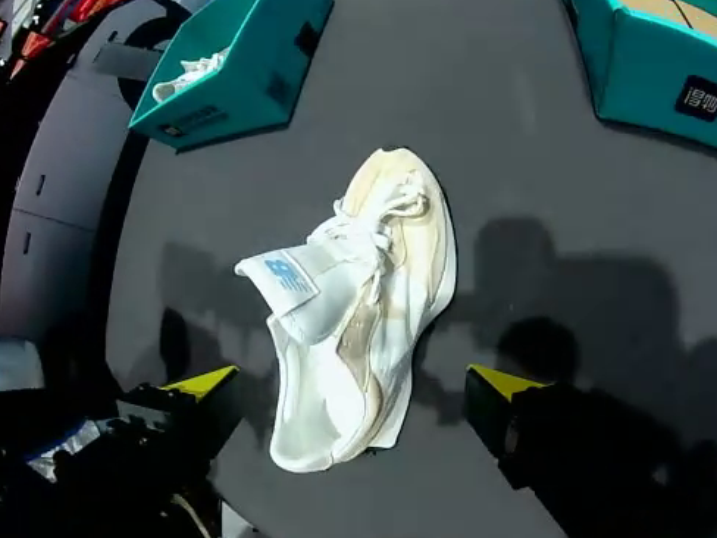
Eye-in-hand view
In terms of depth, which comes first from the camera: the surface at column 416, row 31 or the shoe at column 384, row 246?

shoe at column 384, row 246

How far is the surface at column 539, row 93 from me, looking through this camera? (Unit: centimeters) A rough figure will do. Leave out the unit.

25

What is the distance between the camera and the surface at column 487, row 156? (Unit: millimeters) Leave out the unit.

272

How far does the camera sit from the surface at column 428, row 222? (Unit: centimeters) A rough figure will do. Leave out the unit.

25

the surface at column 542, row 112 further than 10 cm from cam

yes

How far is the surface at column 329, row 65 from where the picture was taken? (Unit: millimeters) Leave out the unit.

393

